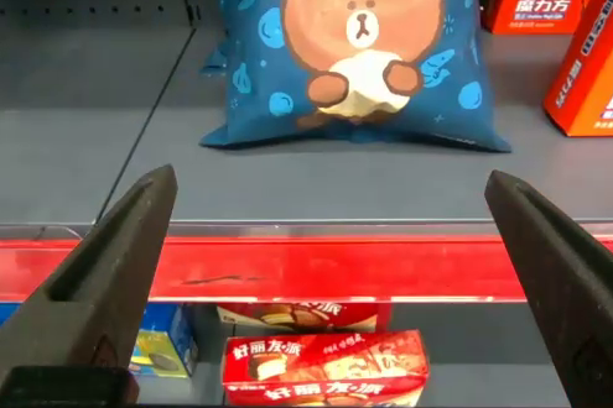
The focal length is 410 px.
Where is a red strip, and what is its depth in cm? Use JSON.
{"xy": [332, 267], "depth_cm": 23.3}
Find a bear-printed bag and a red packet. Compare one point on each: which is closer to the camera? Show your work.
Bear-printed bag: pixel (358, 56), depth ≈ 22.6 cm
Red packet: pixel (326, 360), depth ≈ 48.8 cm
Comparison: 22.6 < 48.8
Closer: bear-printed bag
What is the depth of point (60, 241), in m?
0.227
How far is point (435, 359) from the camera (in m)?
0.597
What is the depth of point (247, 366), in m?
0.486
